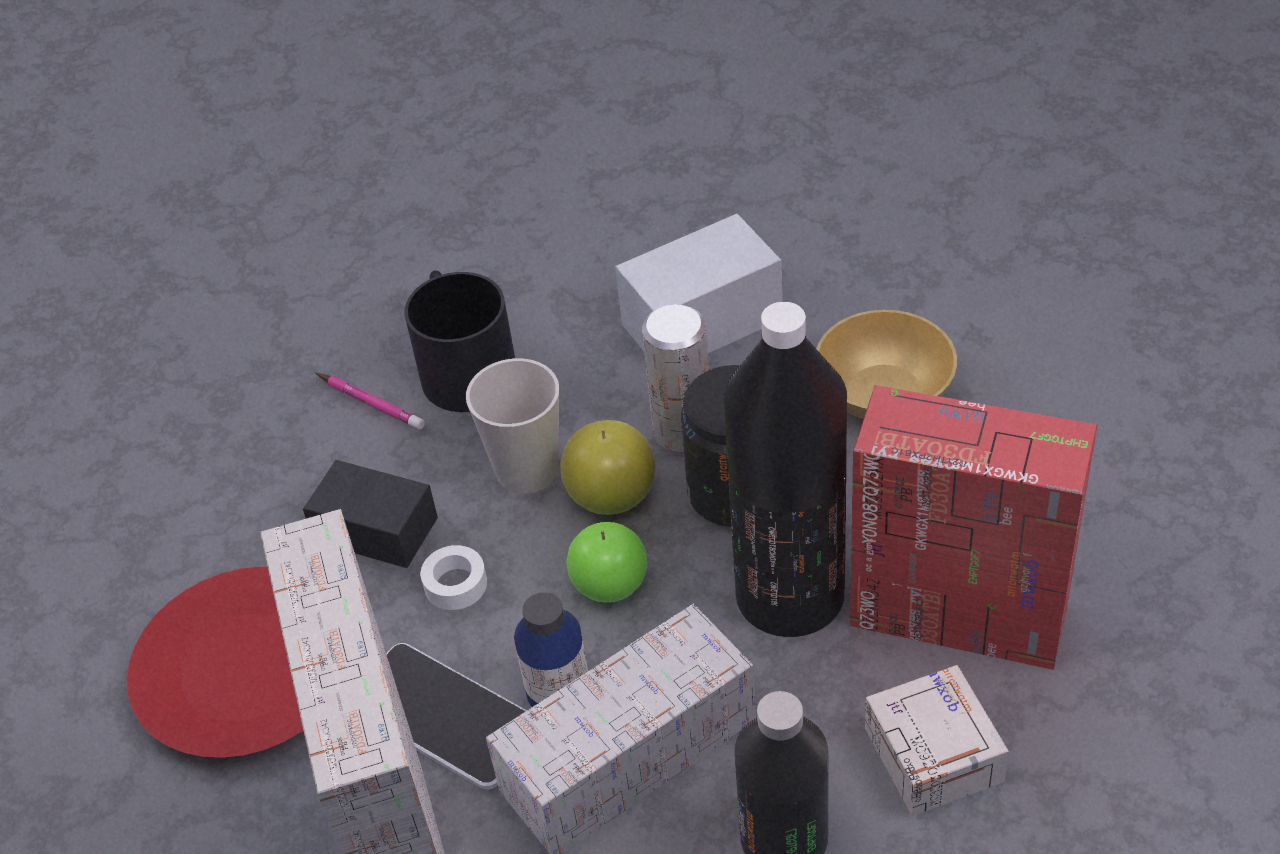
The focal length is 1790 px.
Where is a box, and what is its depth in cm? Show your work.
Position in the image: (347, 693)
Edges: (298, 706), (394, 680)
Apparent span = sqrt((394 - 298)**2 + (706 - 680)**2) = 99 px
Physical span ~ 6.1 cm
Depth = focal length * physical span / apparent span = 1790 * 6.1 / 99 = 110.3 cm
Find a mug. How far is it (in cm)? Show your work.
Position in the image: (455, 318)
Edges: (412, 348), (509, 330)
Apparent span = sqrt((509 - 412)**2 + (348 - 330)**2) = 99 px
Physical span ~ 8.6 cm
Depth = focal length * physical span / apparent span = 1790 * 8.6 / 99 = 155.5 cm
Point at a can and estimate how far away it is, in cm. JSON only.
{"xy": [672, 366], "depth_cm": 147.5}
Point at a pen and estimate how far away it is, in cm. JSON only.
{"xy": [373, 401], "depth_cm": 161.6}
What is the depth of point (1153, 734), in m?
1.333
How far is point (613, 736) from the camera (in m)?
1.279
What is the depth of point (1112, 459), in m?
1.515
